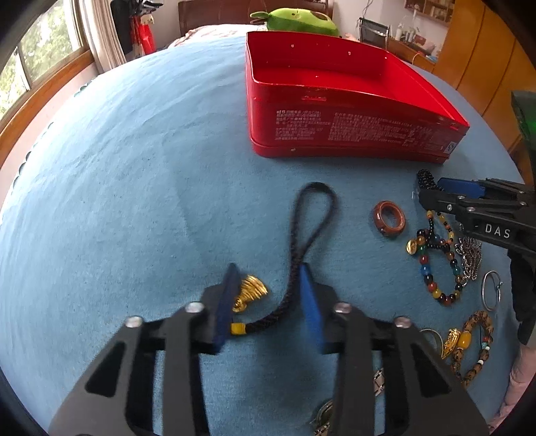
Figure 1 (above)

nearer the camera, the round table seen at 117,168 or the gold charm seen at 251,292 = The gold charm.
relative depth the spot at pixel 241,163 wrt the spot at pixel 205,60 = -12.7 cm.
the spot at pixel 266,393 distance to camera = 8.5 cm.
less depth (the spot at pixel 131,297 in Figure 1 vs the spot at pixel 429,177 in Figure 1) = The spot at pixel 131,297 in Figure 1.
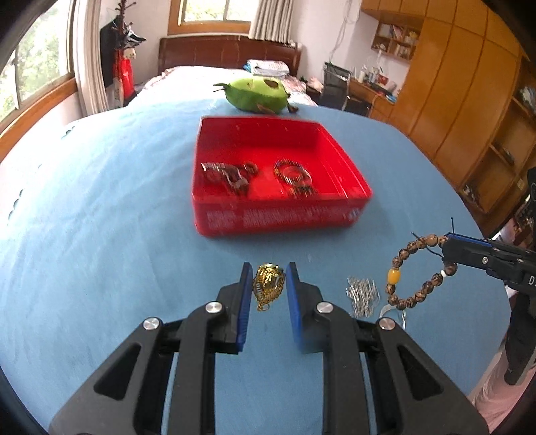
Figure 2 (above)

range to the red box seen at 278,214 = 25.6 cm.
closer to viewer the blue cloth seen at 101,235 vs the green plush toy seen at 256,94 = The blue cloth.
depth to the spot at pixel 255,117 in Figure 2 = 36.9 cm.
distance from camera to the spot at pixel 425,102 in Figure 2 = 123.5 cm.
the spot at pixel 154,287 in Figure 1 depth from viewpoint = 10.9 cm.
